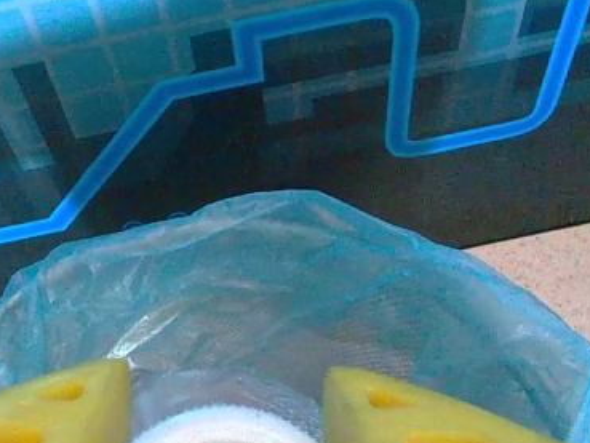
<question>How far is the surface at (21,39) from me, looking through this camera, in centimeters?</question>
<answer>33.5 centimeters</answer>
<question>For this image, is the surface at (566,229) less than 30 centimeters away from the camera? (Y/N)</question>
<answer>N</answer>
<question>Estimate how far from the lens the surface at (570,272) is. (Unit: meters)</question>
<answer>0.595 meters</answer>
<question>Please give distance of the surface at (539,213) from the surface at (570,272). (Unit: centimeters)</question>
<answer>5.8 centimeters</answer>
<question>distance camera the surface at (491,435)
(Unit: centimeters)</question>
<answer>7.4 centimeters</answer>
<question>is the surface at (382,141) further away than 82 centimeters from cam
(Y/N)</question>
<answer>N</answer>
